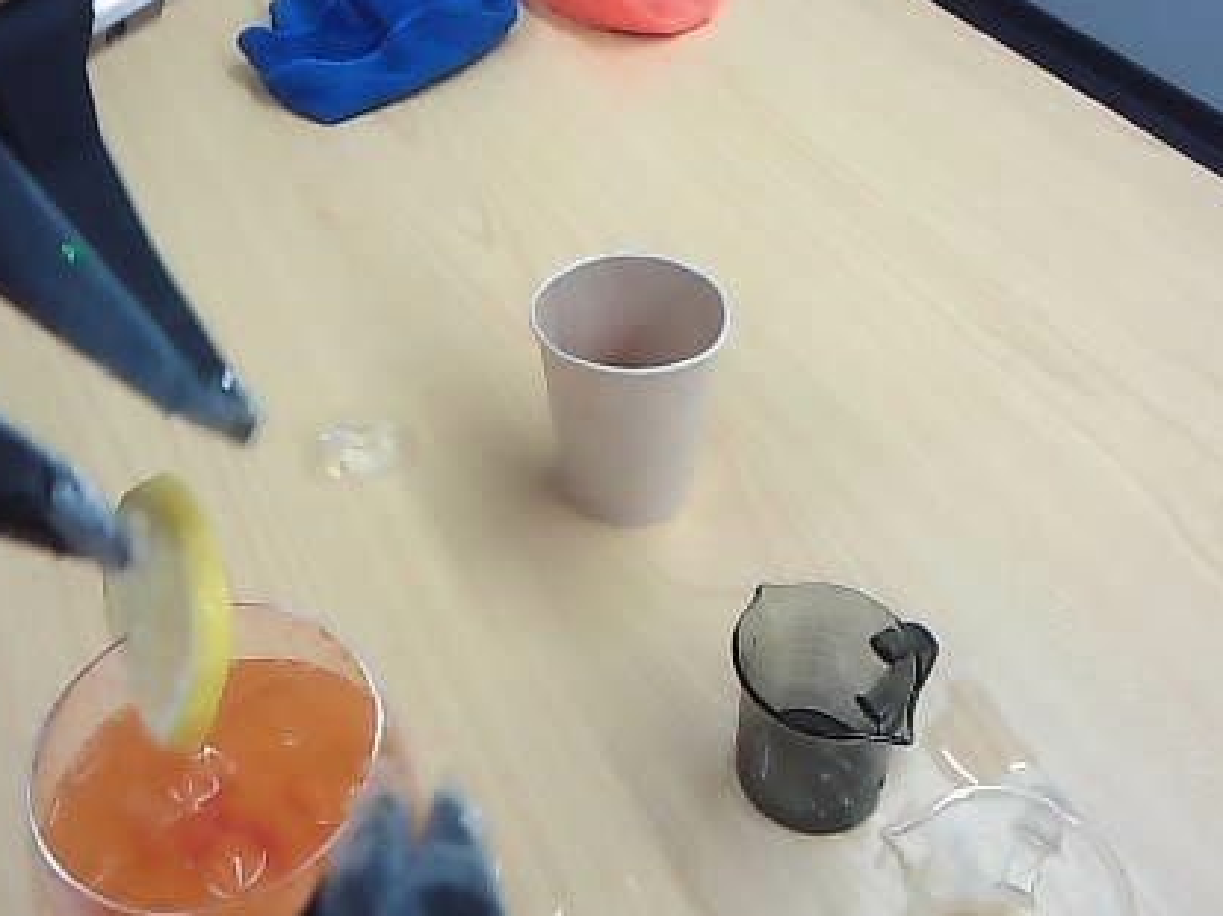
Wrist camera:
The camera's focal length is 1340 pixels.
Query: Which side of the frame should the arm head for if it wants to touch the blue cloth located at x=367, y=28: left or right?
Result: Left.
Query: Suppose a camera move to centre the blue cloth located at x=367, y=28 is too small. Which side of centre will the blue cloth located at x=367, y=28 still be on, right or left?
Result: Left.
